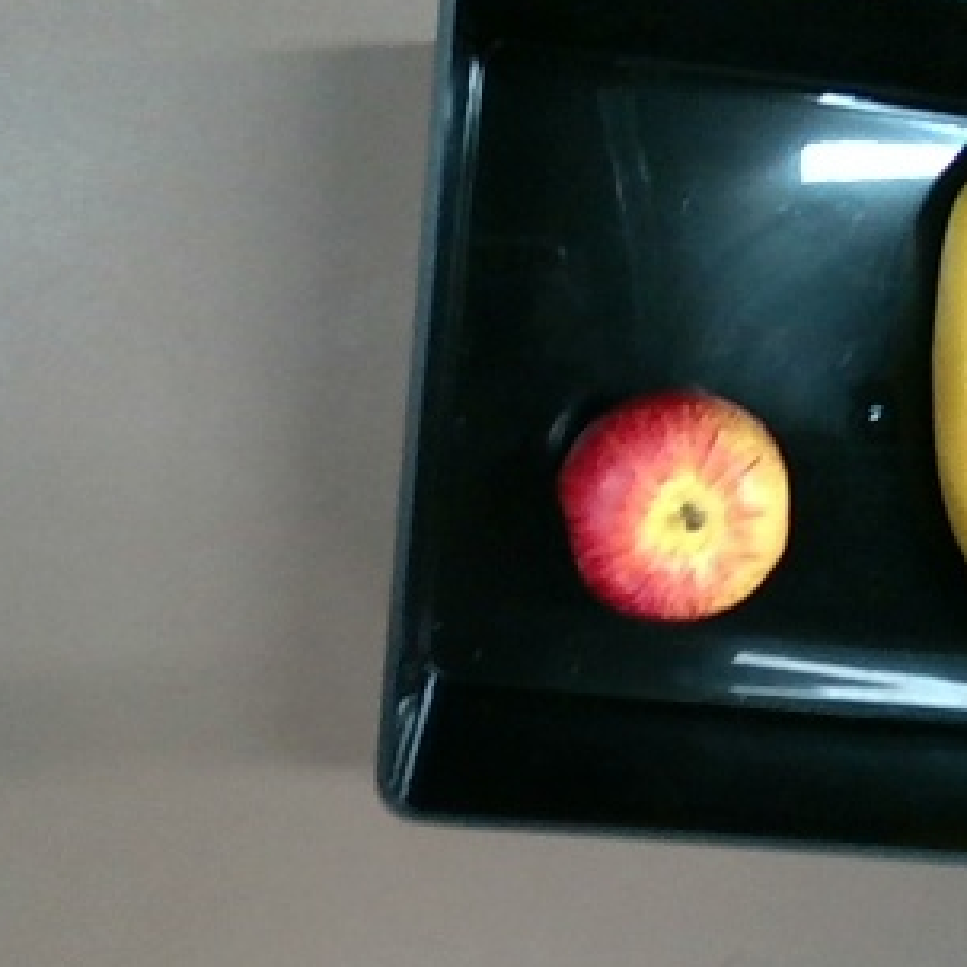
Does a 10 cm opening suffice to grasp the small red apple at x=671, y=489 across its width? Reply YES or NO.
YES
